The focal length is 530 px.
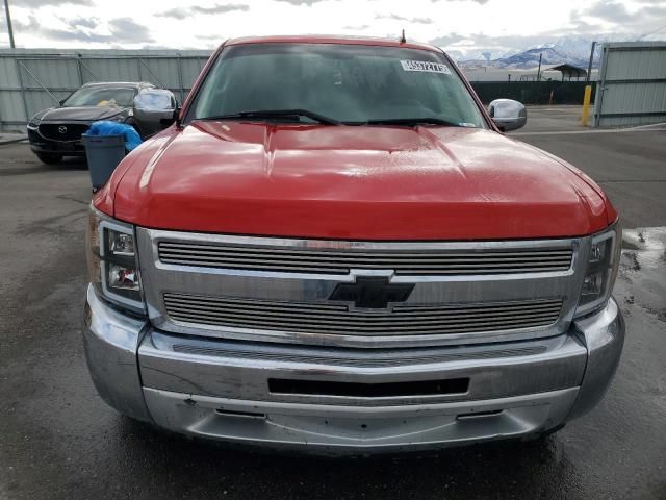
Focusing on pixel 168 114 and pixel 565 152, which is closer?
pixel 168 114

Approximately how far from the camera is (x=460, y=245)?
67.4 inches

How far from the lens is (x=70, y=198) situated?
747 centimetres

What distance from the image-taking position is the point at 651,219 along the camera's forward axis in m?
6.46

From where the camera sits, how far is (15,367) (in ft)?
9.91

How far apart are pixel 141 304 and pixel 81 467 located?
2.96 feet

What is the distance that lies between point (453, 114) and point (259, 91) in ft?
3.72

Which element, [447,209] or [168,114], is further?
[168,114]

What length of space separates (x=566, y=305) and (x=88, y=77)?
19128 millimetres

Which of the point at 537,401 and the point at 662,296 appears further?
the point at 662,296

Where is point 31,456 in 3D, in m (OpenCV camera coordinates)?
(-1.29, 0.88, 2.28)

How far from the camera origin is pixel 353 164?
197cm

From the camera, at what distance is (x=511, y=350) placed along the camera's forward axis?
1.83 metres

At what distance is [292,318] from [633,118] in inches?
797

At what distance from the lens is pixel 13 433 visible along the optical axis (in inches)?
96.0

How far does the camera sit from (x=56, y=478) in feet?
7.09

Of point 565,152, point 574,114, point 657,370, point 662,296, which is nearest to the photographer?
point 657,370

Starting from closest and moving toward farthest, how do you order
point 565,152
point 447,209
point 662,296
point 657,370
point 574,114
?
point 447,209 → point 657,370 → point 662,296 → point 565,152 → point 574,114

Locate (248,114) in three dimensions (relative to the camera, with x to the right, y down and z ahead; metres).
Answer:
(-0.46, -0.74, 2.90)

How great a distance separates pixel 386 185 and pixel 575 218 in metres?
0.65

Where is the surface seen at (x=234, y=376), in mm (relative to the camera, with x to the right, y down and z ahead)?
(-316, 407, 1718)

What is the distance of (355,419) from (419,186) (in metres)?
0.80

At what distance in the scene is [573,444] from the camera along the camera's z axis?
245 cm
